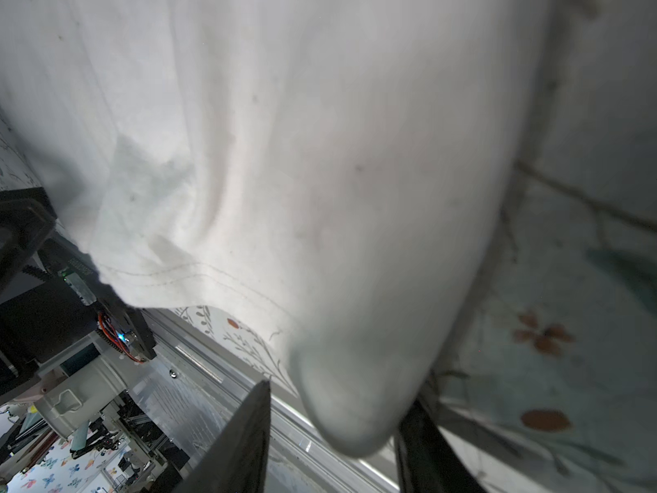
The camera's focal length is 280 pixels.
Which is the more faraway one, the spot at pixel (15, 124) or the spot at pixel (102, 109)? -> It's the spot at pixel (15, 124).
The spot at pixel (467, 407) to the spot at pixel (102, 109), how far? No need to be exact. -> 150 mm or so.
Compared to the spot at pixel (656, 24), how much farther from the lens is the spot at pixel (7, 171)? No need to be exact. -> Approximately 242 mm.
